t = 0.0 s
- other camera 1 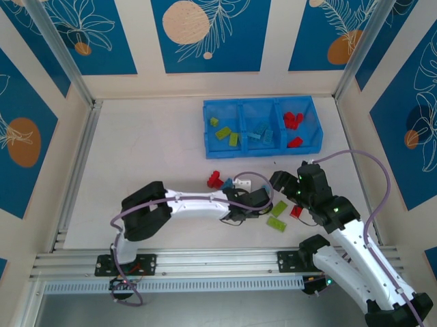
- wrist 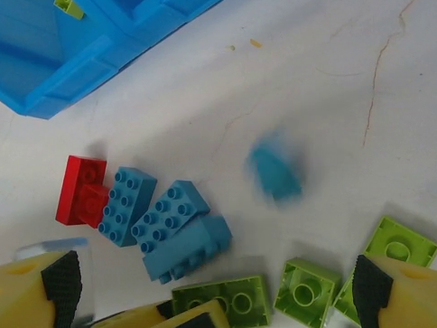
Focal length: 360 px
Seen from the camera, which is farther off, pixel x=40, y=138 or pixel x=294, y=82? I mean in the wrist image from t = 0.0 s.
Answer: pixel x=40, y=138
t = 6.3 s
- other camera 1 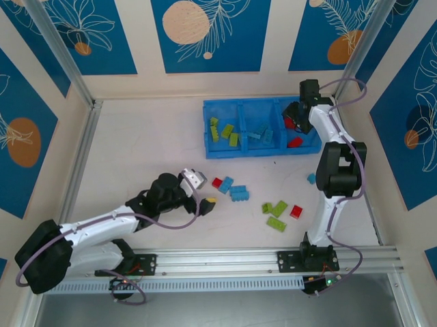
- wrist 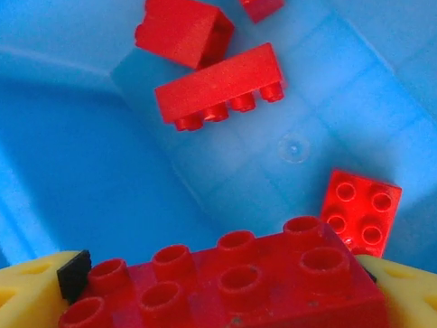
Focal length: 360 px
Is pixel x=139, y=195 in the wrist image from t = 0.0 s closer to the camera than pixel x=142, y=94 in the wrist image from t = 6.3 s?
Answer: nope
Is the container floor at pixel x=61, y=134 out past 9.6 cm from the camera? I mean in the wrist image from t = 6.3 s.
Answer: yep
